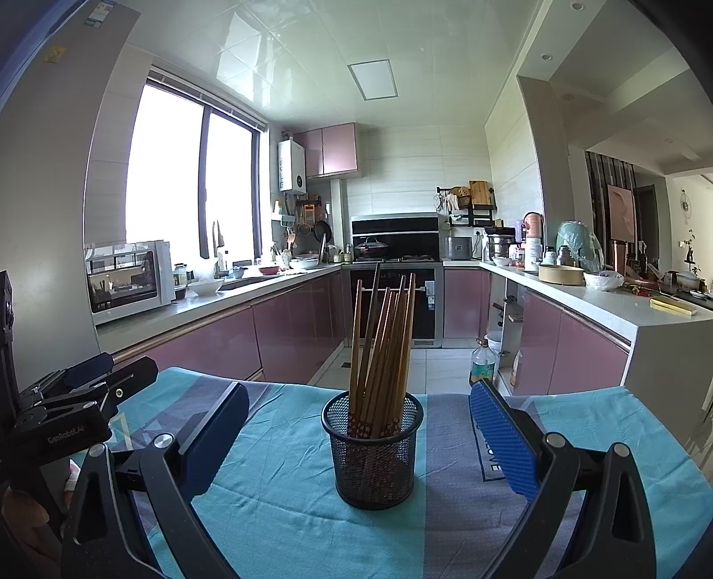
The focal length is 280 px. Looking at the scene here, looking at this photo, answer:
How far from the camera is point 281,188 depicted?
2181 mm

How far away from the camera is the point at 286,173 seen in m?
2.142

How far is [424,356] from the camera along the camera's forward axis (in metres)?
2.126

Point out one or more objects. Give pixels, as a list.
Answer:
- mesh holder (372, 450)

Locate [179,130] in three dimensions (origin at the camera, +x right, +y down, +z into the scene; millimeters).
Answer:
(-1104, -1098, 1147)

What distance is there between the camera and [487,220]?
232.7cm

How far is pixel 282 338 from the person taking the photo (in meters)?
1.336

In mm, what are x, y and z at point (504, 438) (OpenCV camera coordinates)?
(49, 44, 75)

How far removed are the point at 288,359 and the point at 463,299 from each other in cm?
144.7

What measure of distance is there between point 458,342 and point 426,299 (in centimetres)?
46.6

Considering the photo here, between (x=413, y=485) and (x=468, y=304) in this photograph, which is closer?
(x=413, y=485)

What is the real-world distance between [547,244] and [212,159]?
2.261m

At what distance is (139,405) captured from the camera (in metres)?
0.327

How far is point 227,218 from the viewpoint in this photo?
1791mm

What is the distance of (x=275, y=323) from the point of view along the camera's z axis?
4.171 feet

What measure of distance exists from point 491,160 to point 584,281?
1992mm

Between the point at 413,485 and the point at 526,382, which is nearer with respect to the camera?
the point at 413,485

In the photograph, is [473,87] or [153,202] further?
[473,87]
